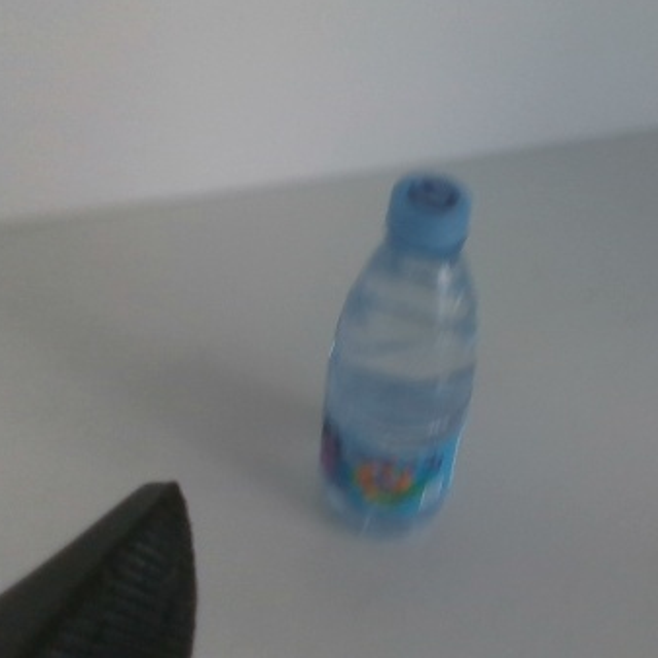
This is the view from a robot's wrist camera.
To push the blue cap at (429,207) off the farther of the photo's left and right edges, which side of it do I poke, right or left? Right
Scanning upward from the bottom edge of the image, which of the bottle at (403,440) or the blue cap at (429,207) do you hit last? The blue cap
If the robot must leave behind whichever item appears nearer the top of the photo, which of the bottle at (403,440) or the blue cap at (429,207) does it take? The bottle
